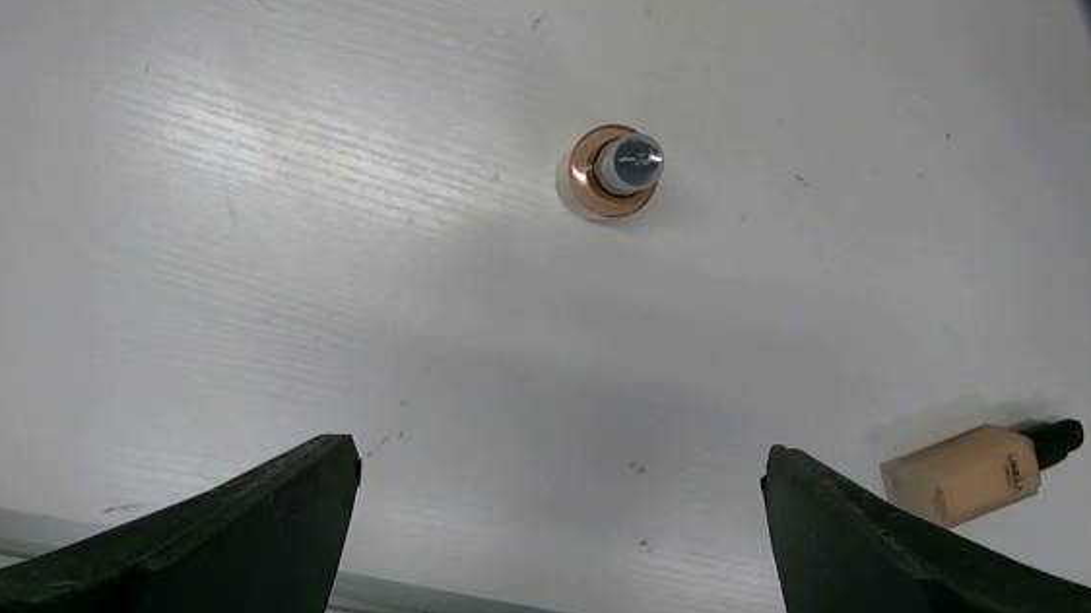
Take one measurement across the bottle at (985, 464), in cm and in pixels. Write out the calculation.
Real size ≈ 4.0 cm
Edge pixels: (973, 431), (1002, 507)
Apparent size = √((1002 - 973)² + (507 - 431)²) = 81 px
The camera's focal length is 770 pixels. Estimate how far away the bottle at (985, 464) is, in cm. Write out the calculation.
Distance = focal length × real size / apparent size = 770 × 4.0 / 81 = 38.0 cm
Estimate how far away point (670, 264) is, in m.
0.363
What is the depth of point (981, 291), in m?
0.387
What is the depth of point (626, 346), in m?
0.367
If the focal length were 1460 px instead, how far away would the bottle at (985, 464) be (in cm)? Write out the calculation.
Distance = focal length × real size / apparent size = 1460 × 4.0 / 81 = 72.1 cm
